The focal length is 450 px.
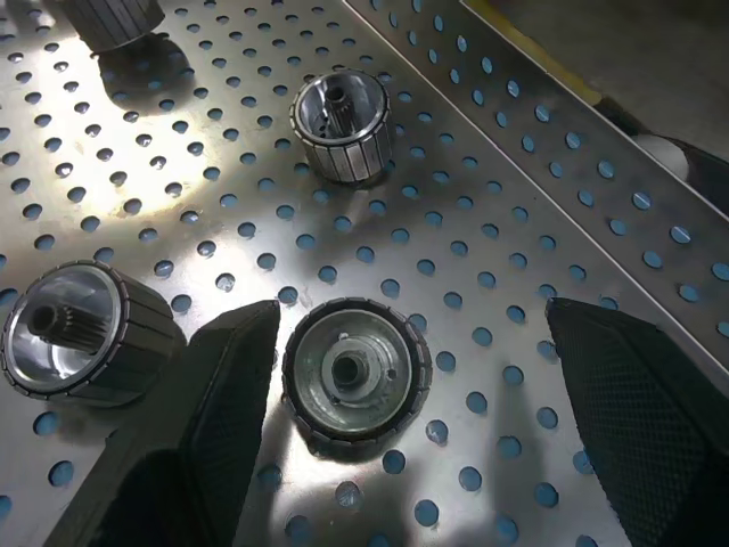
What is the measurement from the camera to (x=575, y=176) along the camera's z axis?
15.4 cm

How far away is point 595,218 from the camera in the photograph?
0.153 metres

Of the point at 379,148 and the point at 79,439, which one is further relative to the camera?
the point at 379,148

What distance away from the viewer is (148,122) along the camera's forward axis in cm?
17.5

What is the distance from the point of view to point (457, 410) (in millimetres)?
126

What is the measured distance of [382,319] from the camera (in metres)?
0.113

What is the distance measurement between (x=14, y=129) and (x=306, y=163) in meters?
0.117

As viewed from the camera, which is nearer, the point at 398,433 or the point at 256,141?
the point at 398,433

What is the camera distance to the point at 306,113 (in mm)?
151

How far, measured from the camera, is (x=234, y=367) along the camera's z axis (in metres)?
0.074

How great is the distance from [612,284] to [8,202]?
0.696 ft

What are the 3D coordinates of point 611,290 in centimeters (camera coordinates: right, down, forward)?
(8.2, 0.4, 14.7)

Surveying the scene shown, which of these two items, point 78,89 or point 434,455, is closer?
point 434,455

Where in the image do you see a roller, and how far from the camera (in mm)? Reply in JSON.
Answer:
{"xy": [355, 369], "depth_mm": 107}

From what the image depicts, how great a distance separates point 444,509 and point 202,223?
11.7cm

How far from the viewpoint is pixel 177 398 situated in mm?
66

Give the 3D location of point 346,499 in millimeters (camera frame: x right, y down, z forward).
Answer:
(-5, 58, 115)

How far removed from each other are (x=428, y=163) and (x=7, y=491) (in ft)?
0.538
